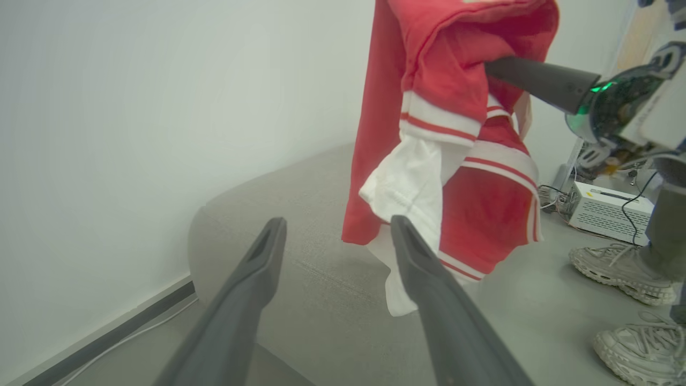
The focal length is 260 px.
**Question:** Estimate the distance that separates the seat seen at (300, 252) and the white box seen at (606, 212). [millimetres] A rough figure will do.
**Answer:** Approximately 1306 millimeters

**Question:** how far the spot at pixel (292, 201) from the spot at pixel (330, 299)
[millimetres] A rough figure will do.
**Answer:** Approximately 227 millimeters

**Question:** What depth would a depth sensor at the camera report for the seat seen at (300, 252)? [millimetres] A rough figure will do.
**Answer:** Approximately 416 millimeters

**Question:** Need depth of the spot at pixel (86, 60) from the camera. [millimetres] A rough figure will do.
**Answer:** Approximately 408 millimeters

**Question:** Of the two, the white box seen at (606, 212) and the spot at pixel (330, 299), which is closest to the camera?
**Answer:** The spot at pixel (330, 299)

